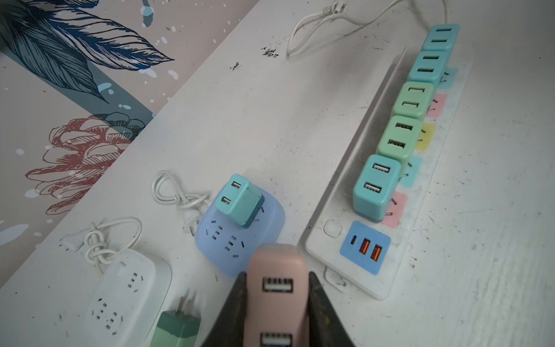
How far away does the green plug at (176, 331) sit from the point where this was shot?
20.4 centimetres

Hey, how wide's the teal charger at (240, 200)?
4.7 centimetres

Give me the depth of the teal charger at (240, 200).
20.1 centimetres

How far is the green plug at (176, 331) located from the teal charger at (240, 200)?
14.6 centimetres

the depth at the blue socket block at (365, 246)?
17.7 centimetres

